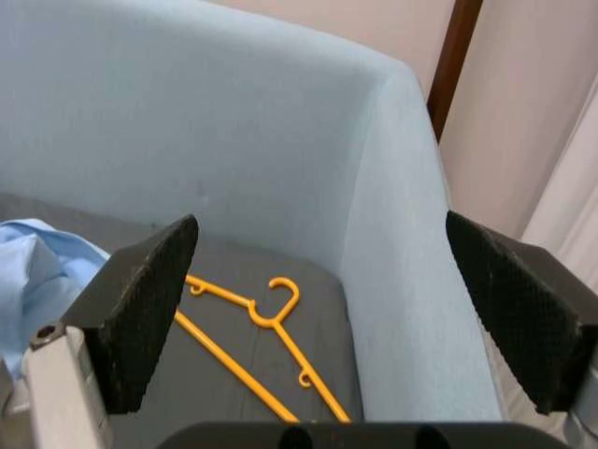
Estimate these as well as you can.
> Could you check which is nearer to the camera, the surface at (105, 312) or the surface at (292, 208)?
The surface at (105, 312).
